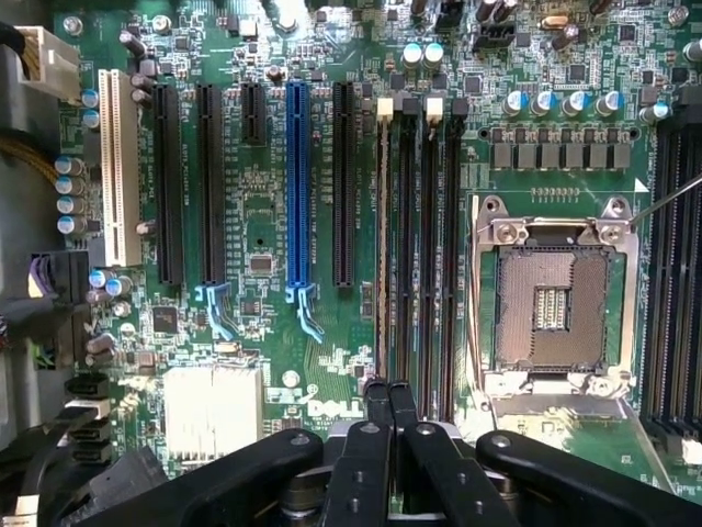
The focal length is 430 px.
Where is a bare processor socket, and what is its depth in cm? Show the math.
Position in the image: (553, 305)
Endpoints: (549, 371), (553, 247)
Span in pixels = √((553 − 549)² + (371 − 247)²) = 124 px
Real span ≈ 5.7 cm
Distance from the camera = focal length × real span ÷ span in pixels = 430 × 5.7 ÷ 124 = 19.8 cm
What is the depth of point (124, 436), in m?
0.21
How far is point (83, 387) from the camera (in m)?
0.20
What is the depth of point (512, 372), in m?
0.20
